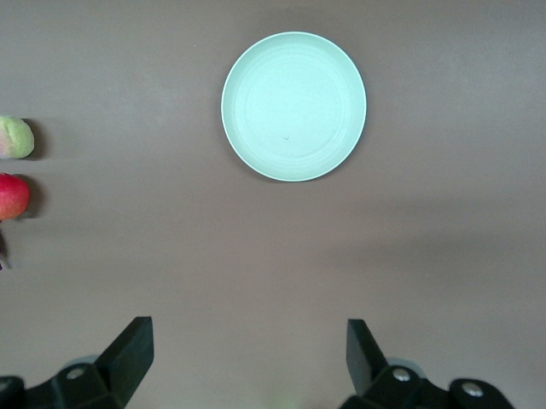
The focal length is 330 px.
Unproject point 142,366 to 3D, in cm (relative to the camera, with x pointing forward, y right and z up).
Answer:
(13.8, -5.6, -6.8)

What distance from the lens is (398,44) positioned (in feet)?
1.69

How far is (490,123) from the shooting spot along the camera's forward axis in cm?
53.6

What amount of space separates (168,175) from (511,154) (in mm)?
579

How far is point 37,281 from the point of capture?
2.008 ft

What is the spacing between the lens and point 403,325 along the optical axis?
61.0 cm

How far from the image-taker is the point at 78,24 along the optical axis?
0.52m

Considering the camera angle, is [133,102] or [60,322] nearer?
[133,102]

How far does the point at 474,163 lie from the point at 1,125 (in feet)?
2.48

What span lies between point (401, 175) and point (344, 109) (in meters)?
0.15

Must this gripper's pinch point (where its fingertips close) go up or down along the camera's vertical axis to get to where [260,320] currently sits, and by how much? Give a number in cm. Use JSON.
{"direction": "down", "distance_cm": 15.5}

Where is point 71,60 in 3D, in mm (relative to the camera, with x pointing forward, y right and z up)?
(532, -332, 238)

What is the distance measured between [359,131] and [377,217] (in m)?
0.15

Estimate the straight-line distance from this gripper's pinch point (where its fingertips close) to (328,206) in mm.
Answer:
424

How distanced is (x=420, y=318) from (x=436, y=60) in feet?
1.47

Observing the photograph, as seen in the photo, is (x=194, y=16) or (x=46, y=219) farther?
(x=46, y=219)

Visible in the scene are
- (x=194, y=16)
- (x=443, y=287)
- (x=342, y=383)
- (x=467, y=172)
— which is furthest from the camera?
(x=342, y=383)

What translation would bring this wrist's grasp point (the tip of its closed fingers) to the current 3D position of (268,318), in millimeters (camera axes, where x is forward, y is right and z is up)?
(450, -2, -150)

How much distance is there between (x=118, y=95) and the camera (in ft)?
1.78

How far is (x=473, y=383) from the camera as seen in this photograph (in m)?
0.10

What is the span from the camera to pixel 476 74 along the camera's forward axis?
52.1cm

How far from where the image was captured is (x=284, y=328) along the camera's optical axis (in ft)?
2.03

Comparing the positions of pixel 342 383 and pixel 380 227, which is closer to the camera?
pixel 380 227

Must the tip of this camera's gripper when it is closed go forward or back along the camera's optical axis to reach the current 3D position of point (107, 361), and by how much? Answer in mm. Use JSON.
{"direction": "back", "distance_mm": 50}

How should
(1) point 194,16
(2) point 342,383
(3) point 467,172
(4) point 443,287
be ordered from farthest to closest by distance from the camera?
1. (2) point 342,383
2. (4) point 443,287
3. (3) point 467,172
4. (1) point 194,16

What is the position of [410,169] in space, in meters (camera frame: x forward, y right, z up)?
(0.555, 0.229, 0.061)

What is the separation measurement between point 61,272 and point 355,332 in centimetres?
64.3
